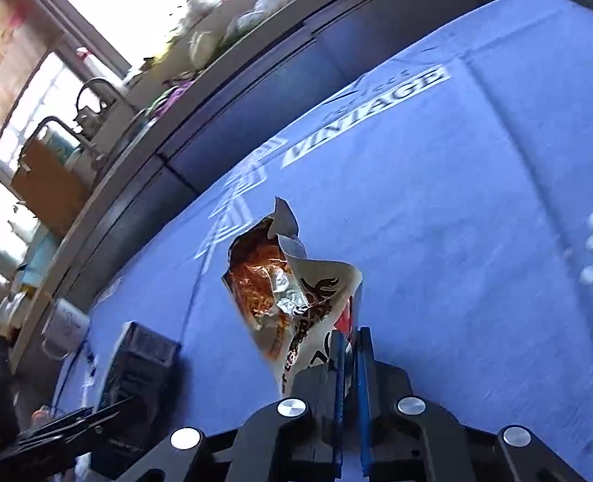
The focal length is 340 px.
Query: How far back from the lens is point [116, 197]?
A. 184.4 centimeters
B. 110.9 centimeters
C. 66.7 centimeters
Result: C
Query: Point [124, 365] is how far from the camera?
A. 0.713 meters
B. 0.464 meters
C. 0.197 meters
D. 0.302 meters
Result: C
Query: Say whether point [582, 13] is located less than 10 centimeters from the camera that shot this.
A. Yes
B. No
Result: B
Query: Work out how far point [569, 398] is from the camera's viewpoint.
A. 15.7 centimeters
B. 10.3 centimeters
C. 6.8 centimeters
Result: C
